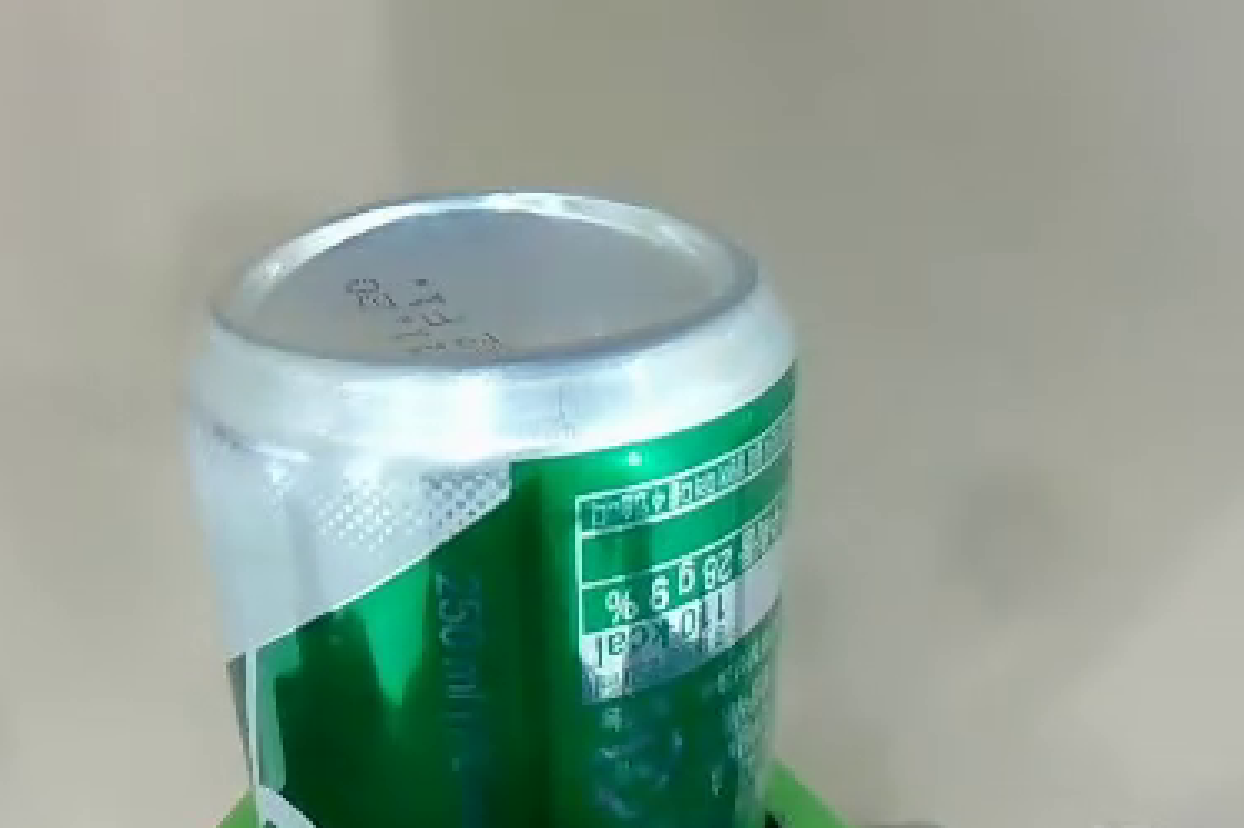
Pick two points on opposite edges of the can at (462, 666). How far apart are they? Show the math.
Physical size ≈ 4.4 cm
Edges: (231, 666), (773, 666)
Apparent size = 773 - 231 = 542 px
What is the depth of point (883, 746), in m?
0.268
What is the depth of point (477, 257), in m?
0.098
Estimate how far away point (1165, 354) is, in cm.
21.1
